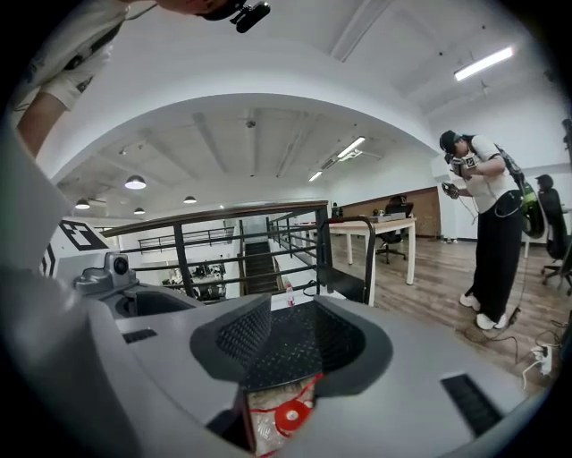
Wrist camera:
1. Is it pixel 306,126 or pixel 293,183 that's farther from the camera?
Pixel 293,183.
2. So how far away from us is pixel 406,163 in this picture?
2.98 m.
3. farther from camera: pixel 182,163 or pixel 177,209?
Pixel 177,209.
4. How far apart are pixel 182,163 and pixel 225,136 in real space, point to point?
2.31 m.
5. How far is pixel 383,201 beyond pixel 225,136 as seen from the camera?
0.66 m.
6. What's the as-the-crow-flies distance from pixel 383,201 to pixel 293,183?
4.43 m.
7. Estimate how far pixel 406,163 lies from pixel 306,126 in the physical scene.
3.11 m.
